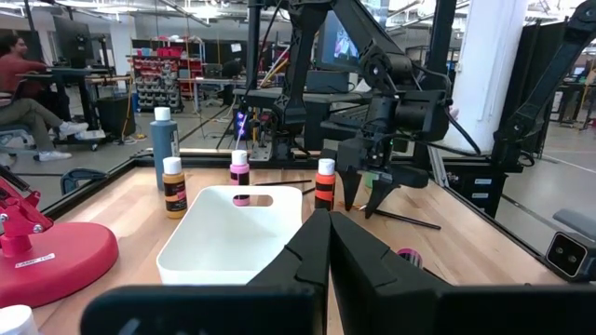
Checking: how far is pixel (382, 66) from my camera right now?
442 millimeters from the camera.
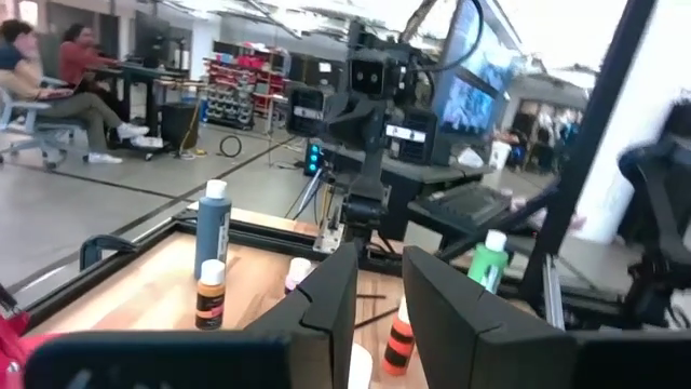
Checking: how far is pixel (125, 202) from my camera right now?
2698 millimeters from the camera.
